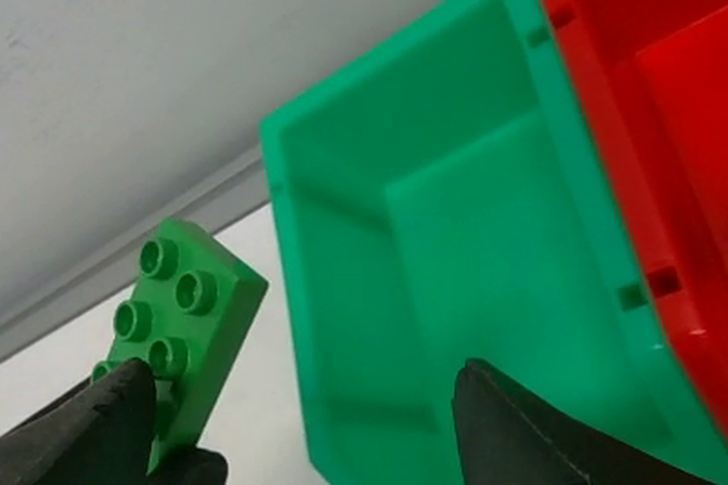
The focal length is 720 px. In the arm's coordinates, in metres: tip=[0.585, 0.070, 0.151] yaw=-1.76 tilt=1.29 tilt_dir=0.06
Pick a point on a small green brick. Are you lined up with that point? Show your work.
Small green brick: at (188, 312)
Where the gripper would land if it went straight down: (584, 439)
Gap right in the picture ≈ -0.014 m
Gap up in the picture ≈ 0.013 m
Picture right, in the arm's axes = (cos(yaw), sin(yaw)) = (cos(-1.76), sin(-1.76)) = (-0.188, -0.982)
Picture up, in the arm's axes = (-sin(yaw), cos(yaw)) = (0.982, -0.188)
Move = gap right * picture right + gap up * picture up = -0.014 * (-0.188, -0.982) + 0.013 * (0.982, -0.188) = (0.015, 0.011) m
Target = tip + move = (0.585, 0.070) + (0.015, 0.011) = (0.600, 0.081) m
Distance to move = sqrt(0.015^2 + 0.011^2) = 0.019 m
Lined up (within 0.02 m)? 0.019 < 0.02, so yes
